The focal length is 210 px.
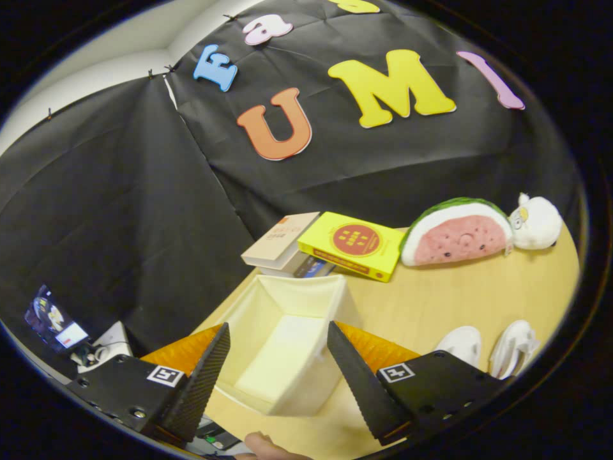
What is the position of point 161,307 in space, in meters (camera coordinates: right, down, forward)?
(-0.695, 0.440, 0.751)

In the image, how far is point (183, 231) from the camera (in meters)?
0.880

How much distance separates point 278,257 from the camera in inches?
21.86

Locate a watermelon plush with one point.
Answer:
[459,233]

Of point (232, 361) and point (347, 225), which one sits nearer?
point (232, 361)

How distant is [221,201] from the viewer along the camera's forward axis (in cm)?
103.5

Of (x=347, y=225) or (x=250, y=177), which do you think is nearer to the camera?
(x=347, y=225)

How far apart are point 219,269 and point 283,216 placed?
46.8 centimetres

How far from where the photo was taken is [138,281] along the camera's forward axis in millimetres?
680

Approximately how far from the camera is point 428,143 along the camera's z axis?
54.4 cm

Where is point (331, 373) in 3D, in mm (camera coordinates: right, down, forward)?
(46, 249, 237)

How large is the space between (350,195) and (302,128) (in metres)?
0.359

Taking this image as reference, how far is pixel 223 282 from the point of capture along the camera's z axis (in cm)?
101.5

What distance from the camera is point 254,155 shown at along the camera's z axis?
864 mm

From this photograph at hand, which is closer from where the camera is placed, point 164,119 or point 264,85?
point 264,85

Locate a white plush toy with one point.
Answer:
(534, 223)

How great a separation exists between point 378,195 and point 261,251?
0.485m

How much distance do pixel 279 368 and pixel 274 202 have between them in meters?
0.801

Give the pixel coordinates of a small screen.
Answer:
(56, 326)

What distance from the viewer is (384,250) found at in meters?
0.502

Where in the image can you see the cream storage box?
(286, 300)
